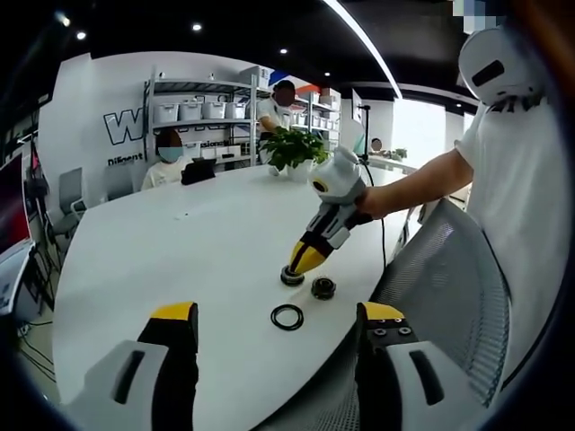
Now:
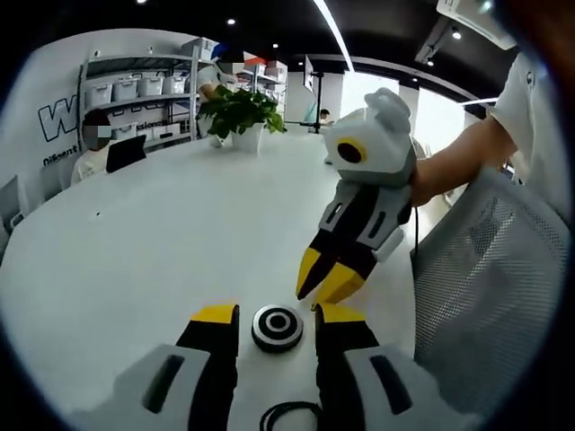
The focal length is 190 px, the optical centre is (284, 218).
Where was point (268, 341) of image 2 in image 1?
[287, 276]
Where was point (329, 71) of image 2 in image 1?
[379, 98]
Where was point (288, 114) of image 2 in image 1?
[342, 142]
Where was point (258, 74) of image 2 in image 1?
[313, 103]
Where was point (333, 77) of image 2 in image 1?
[383, 105]
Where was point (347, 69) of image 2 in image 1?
[396, 96]
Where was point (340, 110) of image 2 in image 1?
[391, 138]
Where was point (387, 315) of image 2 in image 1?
[354, 284]
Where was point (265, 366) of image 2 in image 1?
[283, 289]
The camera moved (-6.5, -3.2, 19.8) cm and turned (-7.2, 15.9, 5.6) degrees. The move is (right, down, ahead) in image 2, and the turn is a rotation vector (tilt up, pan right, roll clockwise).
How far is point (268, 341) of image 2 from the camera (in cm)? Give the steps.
Match in image 1: (287, 276)
Lens distortion: too large to triangulate
Depth by eye ≈ 12.5 cm
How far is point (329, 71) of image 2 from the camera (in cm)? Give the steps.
Match in image 1: (379, 98)
Lens distortion: too large to triangulate
Depth by eye ≈ 426.9 cm
